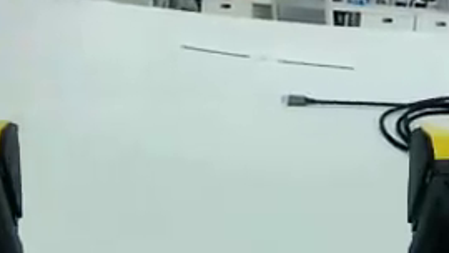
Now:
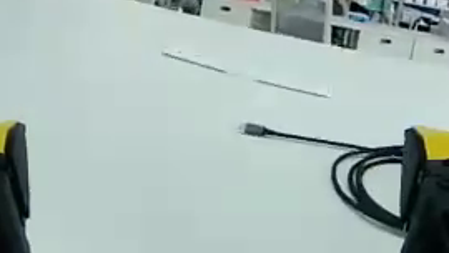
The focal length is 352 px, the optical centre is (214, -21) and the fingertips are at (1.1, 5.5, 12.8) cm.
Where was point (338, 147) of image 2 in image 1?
[379, 106]
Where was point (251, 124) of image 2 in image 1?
[292, 95]
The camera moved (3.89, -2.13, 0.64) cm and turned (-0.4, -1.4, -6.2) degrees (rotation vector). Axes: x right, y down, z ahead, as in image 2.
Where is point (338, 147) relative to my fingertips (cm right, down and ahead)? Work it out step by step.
In image 1: (379, 106)
Lens distortion: too large to triangulate
Depth by eye ≈ 32.3 cm
Right of the camera ≈ 13.0 cm
Down from the camera ≈ 17.6 cm
From the fingertips = (right, down, depth) - fingertips = (13.0, 17.6, 32.3) - (1.1, 5.5, 12.8) = (11.9, 12.1, 19.5) cm
Between the fingers? no
